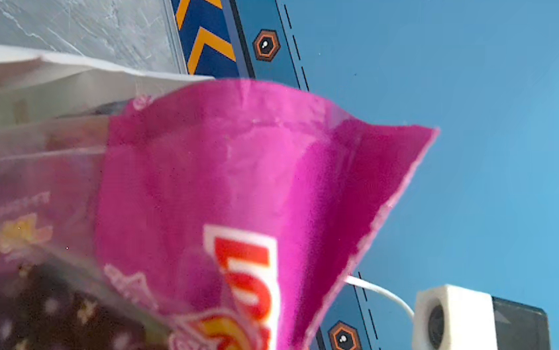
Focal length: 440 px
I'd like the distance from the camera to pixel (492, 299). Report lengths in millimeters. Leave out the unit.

207

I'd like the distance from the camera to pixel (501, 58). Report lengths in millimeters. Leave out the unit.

500

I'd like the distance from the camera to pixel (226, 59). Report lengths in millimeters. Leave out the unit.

679

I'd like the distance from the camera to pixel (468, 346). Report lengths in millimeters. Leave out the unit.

197

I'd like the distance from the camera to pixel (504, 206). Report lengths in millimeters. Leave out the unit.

514

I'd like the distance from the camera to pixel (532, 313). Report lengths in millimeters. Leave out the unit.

208

